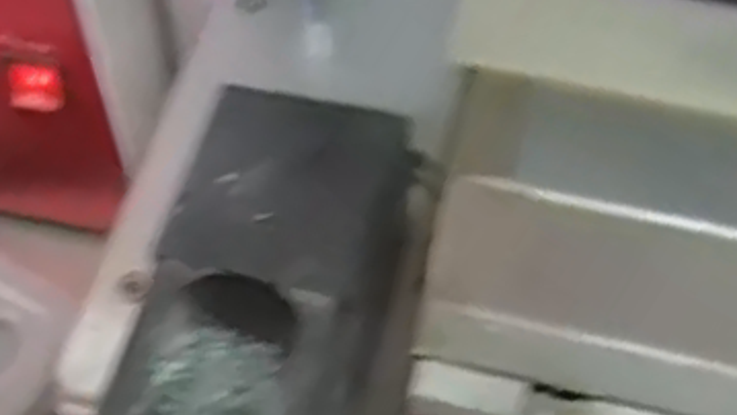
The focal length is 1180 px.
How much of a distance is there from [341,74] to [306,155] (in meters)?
0.097

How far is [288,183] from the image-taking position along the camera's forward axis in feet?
1.026

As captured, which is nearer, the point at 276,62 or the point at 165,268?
the point at 165,268

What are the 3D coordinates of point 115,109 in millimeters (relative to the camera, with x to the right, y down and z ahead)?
(-100, -38, 461)

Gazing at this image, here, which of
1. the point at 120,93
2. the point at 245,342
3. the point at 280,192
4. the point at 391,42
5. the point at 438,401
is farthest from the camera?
the point at 120,93

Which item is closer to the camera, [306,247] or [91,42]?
[306,247]

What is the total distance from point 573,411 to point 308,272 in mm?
74

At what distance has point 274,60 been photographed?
1.379 feet

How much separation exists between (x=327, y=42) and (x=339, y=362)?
162 millimetres

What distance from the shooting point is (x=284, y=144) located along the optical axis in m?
0.320

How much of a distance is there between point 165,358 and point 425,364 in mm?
75

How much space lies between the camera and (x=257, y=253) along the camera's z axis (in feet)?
0.989

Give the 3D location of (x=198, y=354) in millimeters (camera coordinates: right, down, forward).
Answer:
(-49, 42, 338)

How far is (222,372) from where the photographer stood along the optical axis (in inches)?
13.51

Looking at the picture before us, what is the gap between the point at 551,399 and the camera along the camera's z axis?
28.5 centimetres

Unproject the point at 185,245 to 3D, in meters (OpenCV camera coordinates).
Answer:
(-0.047, 0.010, 0.302)

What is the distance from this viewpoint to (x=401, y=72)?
402mm

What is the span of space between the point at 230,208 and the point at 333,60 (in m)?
0.120

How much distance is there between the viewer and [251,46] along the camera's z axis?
0.424 metres

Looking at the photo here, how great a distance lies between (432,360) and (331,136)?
0.071 meters

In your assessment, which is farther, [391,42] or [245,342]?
[391,42]

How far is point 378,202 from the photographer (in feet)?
1.026

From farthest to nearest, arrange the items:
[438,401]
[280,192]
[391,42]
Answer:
[391,42] → [280,192] → [438,401]
